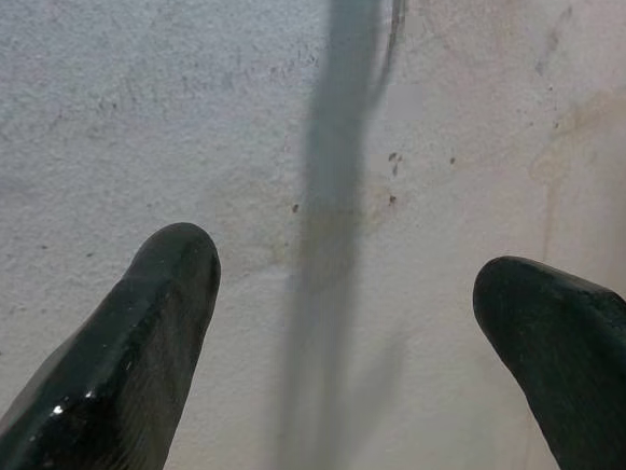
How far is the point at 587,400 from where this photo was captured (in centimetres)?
6.7

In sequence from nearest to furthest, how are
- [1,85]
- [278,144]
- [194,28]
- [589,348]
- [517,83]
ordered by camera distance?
1. [589,348]
2. [1,85]
3. [194,28]
4. [278,144]
5. [517,83]

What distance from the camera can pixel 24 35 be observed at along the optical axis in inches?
5.77

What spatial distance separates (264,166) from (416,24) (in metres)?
0.113

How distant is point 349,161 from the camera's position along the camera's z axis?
0.238 m

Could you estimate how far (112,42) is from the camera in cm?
16.1

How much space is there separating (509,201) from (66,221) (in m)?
0.276

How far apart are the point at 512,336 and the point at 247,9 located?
0.539ft

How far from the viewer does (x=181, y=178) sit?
0.192 meters

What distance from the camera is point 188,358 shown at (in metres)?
0.083

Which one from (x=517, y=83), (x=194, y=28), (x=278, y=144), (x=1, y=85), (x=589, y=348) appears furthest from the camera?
(x=517, y=83)

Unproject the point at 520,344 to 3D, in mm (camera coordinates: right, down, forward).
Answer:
(42, 22, 87)

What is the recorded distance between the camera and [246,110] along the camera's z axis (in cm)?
19.8

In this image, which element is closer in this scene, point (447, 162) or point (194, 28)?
point (194, 28)

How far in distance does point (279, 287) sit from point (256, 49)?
0.120m

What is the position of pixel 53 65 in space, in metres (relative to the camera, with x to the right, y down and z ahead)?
(-0.089, -0.058, 0.153)

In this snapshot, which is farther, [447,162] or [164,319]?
[447,162]

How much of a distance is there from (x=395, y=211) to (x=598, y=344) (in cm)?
20.5

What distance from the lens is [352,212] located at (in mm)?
252

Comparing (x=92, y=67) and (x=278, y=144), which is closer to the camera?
(x=92, y=67)

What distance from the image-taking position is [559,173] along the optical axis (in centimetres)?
33.1

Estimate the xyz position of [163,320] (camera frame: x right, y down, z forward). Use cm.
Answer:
(-2.4, 1.4, 7.0)

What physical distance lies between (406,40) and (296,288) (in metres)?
0.146
